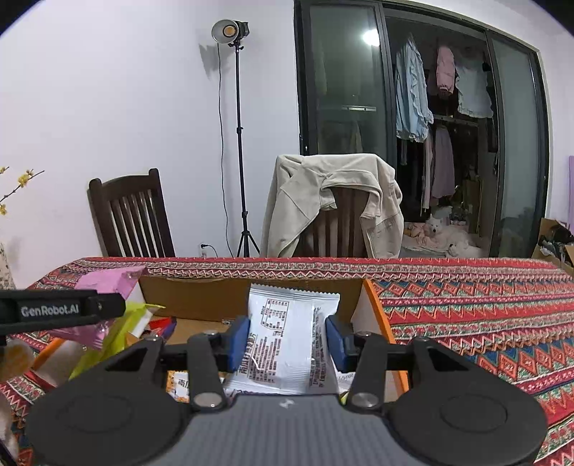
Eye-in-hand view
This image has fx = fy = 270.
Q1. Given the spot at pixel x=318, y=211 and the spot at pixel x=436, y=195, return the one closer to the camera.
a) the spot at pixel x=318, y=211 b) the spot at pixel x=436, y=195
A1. a) the spot at pixel x=318, y=211

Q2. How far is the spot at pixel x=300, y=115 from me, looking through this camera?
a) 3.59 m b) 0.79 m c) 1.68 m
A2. c) 1.68 m

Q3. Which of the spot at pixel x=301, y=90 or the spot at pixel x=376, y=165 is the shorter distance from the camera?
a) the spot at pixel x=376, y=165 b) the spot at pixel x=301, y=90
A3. a) the spot at pixel x=376, y=165

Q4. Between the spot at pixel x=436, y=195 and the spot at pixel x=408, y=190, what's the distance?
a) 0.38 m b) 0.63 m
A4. a) 0.38 m

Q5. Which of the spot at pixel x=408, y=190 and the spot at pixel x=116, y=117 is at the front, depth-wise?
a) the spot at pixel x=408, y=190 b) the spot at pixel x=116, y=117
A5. b) the spot at pixel x=116, y=117

